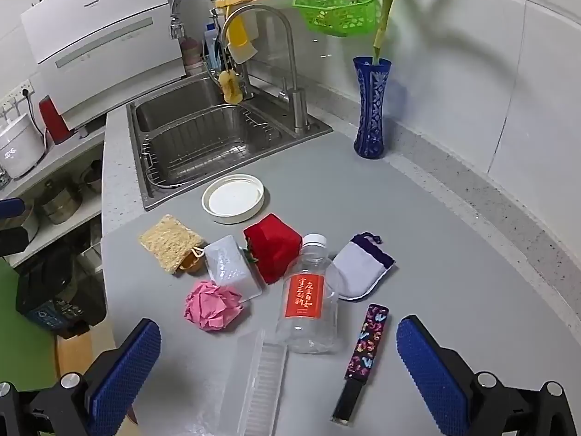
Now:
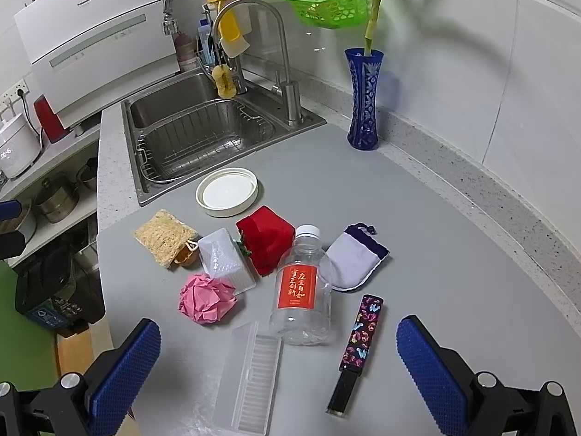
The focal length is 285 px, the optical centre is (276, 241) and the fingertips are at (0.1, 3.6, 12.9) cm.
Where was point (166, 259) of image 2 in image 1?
[171, 265]
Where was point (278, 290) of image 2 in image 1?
[285, 299]
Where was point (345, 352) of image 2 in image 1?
[351, 361]
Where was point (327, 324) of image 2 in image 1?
[333, 333]
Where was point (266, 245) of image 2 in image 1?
[272, 252]
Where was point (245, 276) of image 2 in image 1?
[251, 284]
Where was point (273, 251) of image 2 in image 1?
[280, 258]
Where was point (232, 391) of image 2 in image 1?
[238, 399]
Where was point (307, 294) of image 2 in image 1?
[314, 303]
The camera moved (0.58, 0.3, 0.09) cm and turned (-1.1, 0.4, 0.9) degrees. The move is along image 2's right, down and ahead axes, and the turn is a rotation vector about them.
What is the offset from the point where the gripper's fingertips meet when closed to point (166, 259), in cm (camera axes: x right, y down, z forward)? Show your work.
Match in image 1: (171, 265)
Lens distortion: small
Without the rotation = (171, 265) rotated by (1.1, -0.4, -0.9) degrees = (169, 261)
Parallax in x = 169 − 166 = 3 px, too small to triangulate
Depth ≈ 35.1 cm
Right of the camera ≈ -14.3 cm
Down from the camera ≈ 2.3 cm
Offset = (right, down, depth) − fingertips = (-14.3, 2.3, 35.1) − (0.1, 3.6, 12.9) = (-14.4, -1.3, 22.2) cm
Between the fingers? no
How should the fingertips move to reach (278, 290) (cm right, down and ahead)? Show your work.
Match in image 1: (285, 299)
Lens distortion: small
Without the rotation = (285, 299) rotated by (1.1, -0.4, -0.9) degrees = (284, 293)
Parallax in x = 284 − 278 = 6 px, too small to triangulate
Depth ≈ 27.7 cm
Right of the camera = (x − centre x) × depth / focal length = (278 − 276) × 27.7 / 285 = 0.2 cm
Down from the camera = (y − centre y) × depth / focal length = (290 − 241) × 27.7 / 285 = 4.8 cm
Offset = (right, down, depth) − fingertips = (0.2, 4.8, 27.7) − (0.1, 3.6, 12.9) = (0.1, 1.2, 14.8) cm
Between the fingers? no
